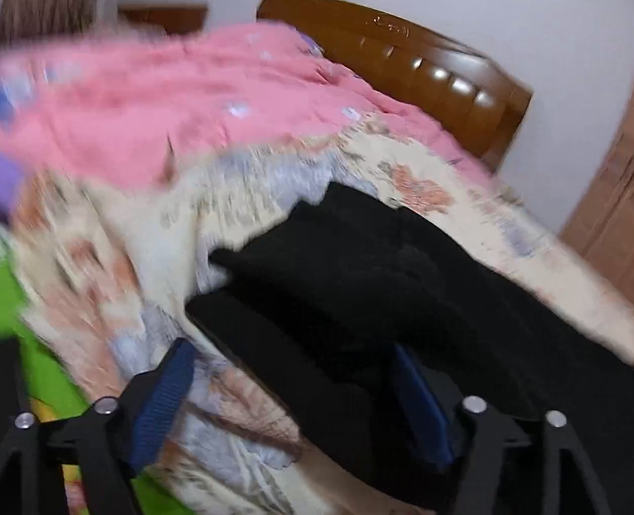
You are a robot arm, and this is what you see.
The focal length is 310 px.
From the camera, pixel (500, 139) is more distant than the pants at pixel (368, 284) by 133.9 centimetres.
In the real scene, pixel (160, 26) and the pants at pixel (368, 284) are separated by 328.6 centimetres, point to point.
The photo places pixel (141, 18) at a depth of 209.0 centimetres.
In this image, the depth of pixel (338, 154) is roughly 31.9 centimetres.
Of pixel (195, 383) and pixel (160, 26), the one in front from the camera's view is pixel (195, 383).
Of pixel (454, 85) and pixel (211, 210), the one nearer the lens is pixel (211, 210).
